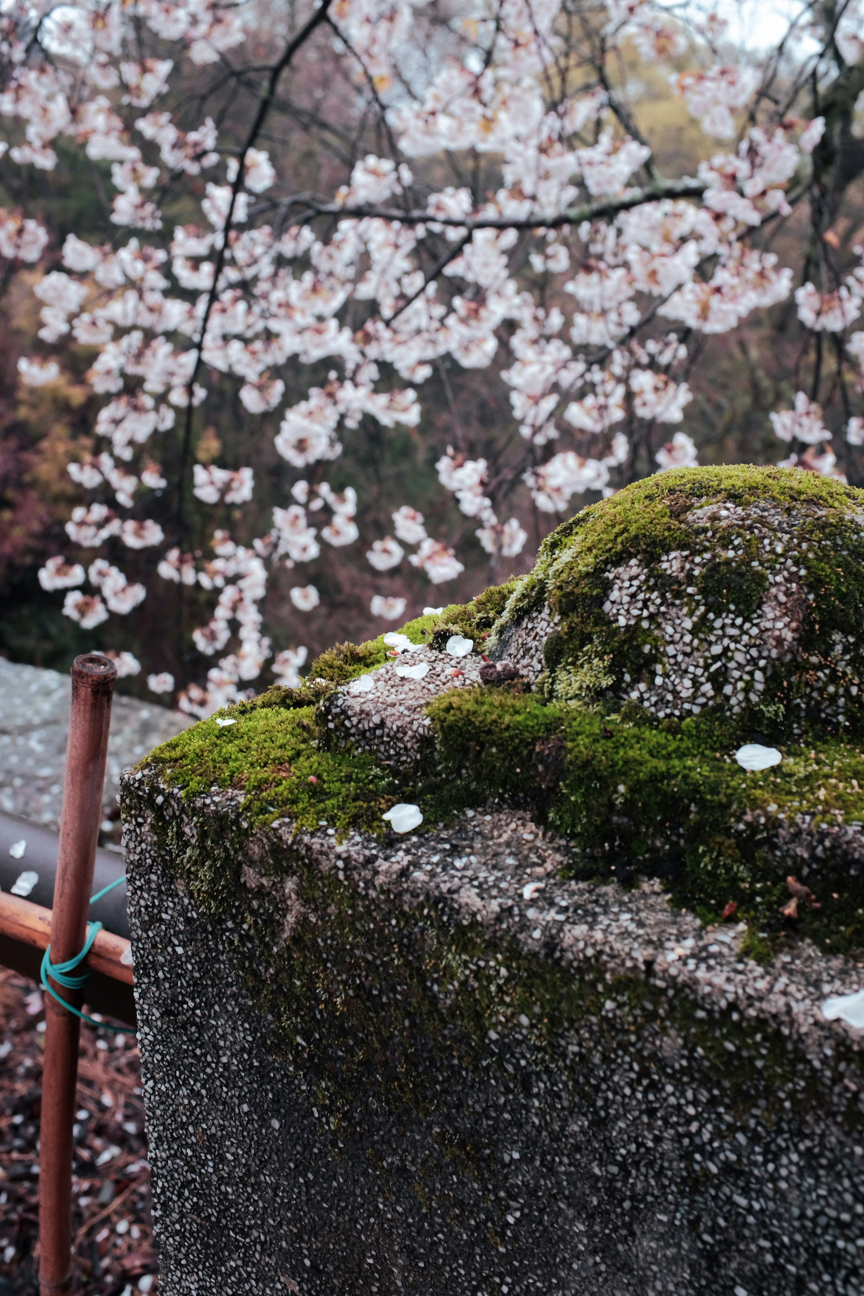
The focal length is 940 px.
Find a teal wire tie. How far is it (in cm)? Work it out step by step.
Location: (75, 962)
Edges: (75, 1016), (91, 896)
Apparent size = √((91 − 75)² + (1016 − 896)²) = 121 px
Actual size ≈ 6.5 cm
Distance = focal length × actual size ÷ apparent size = 940 × 6.5 ÷ 121 = 50.5 cm
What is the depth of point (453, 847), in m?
0.358
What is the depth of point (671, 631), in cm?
37.0
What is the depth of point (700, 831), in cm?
33.8
